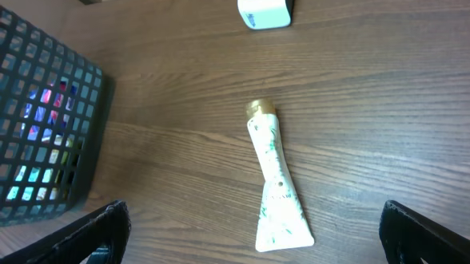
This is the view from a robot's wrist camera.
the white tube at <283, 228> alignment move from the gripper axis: 3.9 centimetres right, 20.6 centimetres down
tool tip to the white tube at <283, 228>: 27.8 centimetres
